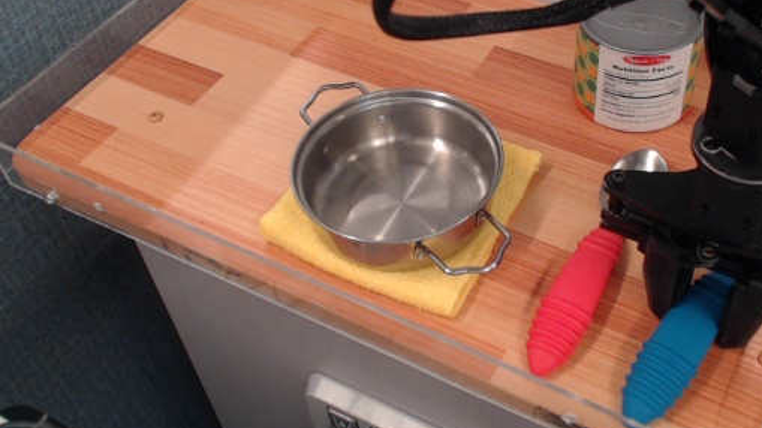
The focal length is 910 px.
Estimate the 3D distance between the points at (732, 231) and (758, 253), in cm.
1.4
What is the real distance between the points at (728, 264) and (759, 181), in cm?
6.7
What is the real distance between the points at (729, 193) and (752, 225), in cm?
1.6
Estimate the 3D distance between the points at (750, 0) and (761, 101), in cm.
5.9
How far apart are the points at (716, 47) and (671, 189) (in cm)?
7.9
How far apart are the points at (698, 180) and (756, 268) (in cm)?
5.4
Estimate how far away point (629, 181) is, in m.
0.375
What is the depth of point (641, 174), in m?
0.377
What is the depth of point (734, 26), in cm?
24.8
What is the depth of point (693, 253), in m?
0.375
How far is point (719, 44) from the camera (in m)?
0.312
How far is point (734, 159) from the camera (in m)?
0.321
